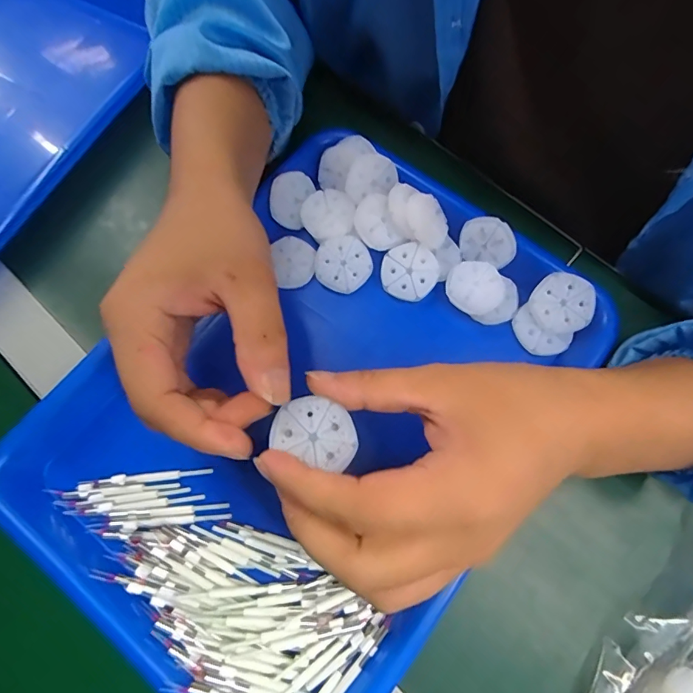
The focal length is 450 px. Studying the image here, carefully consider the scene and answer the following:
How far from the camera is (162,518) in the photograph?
10.49 inches

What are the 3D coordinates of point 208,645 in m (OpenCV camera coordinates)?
(-0.072, 0.156, 0.236)

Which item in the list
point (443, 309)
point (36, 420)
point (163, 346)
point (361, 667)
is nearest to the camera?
point (163, 346)

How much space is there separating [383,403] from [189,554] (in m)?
0.145

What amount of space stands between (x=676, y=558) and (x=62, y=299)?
1.398 ft

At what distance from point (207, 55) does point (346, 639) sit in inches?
13.12

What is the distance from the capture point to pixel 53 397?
271 millimetres

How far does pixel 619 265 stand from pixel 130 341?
31.7 centimetres

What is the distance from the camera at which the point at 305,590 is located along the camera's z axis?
24.9cm

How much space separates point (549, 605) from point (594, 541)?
0.050m

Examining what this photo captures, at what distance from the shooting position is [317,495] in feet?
0.574

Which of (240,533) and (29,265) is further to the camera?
(29,265)

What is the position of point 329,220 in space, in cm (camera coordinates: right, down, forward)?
(-1.2, -8.8, 31.6)

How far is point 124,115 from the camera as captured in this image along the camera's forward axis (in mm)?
369

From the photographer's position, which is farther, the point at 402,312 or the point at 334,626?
the point at 402,312

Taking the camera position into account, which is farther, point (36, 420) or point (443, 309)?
point (443, 309)

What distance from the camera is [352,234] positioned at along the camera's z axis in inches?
12.46

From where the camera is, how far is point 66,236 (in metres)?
0.342

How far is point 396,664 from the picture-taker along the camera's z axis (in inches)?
8.96

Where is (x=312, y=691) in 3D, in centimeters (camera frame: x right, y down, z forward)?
(-1.8, 18.0, 23.7)

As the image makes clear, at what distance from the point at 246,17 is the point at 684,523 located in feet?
1.352

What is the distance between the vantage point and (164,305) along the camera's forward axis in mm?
200

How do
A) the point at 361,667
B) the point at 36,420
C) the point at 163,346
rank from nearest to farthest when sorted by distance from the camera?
the point at 163,346 → the point at 361,667 → the point at 36,420
